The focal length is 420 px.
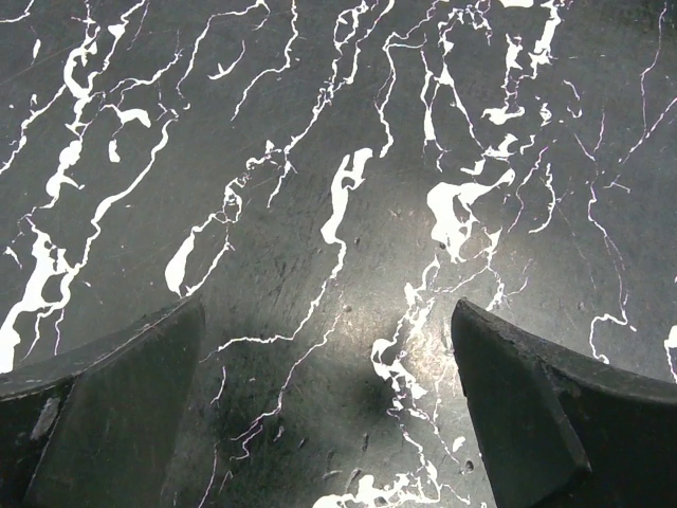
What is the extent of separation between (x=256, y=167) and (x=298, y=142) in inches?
0.97

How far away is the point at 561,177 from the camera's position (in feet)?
0.69

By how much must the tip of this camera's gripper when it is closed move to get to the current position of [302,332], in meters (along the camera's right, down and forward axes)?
(-0.011, 0.015, 0.034)

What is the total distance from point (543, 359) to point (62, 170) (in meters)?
0.21

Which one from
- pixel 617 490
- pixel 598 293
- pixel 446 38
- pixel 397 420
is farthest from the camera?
pixel 446 38

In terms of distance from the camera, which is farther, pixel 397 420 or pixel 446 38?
pixel 446 38

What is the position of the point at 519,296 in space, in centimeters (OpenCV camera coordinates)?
(8.9, 1.9, 19.5)

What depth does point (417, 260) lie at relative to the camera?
0.20 metres

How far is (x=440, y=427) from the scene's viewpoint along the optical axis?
0.18 m

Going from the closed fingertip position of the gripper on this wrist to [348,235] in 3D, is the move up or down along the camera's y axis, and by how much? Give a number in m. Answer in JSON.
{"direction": "up", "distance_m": 0.029}

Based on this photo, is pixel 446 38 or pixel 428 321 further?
pixel 446 38

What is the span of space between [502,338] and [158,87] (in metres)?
0.20

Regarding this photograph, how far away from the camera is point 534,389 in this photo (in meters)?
0.09

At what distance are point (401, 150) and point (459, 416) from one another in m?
0.13

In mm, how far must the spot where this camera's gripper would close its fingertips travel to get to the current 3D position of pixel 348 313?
39

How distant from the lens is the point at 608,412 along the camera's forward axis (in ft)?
0.21

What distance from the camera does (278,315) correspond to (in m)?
0.18

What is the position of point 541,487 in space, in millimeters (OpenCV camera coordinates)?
(44, 48, 86)

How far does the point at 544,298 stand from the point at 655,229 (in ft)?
0.24

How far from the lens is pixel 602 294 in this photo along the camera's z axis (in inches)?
7.80

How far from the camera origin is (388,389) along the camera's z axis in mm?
180

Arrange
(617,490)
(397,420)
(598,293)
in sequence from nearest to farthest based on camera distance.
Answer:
1. (617,490)
2. (397,420)
3. (598,293)

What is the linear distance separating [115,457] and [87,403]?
0.02 m

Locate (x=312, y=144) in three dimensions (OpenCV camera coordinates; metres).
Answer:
(-0.009, -0.055, 0.205)

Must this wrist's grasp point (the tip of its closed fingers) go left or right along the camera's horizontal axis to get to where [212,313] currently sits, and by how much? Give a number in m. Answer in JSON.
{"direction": "left", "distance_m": 0.050}

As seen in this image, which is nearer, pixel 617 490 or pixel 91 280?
pixel 617 490

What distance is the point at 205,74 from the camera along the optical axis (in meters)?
0.21
